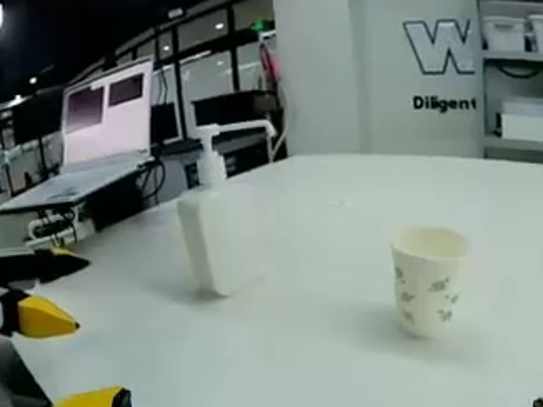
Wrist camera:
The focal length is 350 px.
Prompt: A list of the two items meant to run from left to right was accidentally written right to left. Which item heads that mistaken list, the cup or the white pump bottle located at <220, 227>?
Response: the cup

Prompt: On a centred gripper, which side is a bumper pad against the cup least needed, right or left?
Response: left

